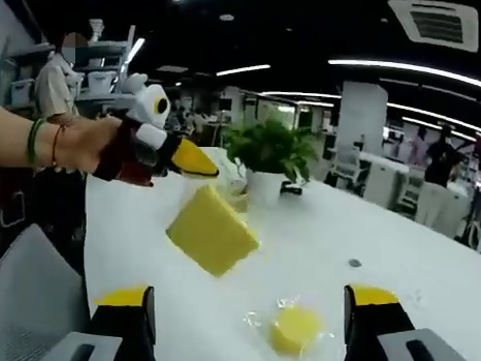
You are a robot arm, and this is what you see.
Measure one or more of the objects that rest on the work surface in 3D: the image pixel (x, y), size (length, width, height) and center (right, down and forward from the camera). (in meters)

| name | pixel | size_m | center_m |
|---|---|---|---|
| yellow round object | [295, 329] | [0.072, 0.072, 0.039] | [0.088, 0.243, 0.284] |

